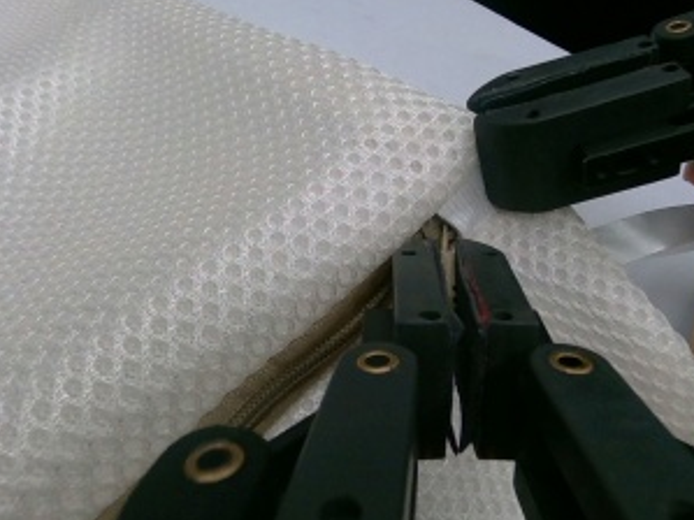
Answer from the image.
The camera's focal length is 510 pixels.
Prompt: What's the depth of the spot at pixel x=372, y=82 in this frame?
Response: approximately 11.8 cm

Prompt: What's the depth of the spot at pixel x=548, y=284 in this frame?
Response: approximately 10.4 cm

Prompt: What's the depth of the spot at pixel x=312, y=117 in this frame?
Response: approximately 12.2 cm

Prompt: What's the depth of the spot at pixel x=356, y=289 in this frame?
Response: approximately 10.2 cm

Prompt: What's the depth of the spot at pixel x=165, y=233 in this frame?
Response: approximately 12.9 cm

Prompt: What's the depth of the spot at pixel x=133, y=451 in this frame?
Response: approximately 9.4 cm

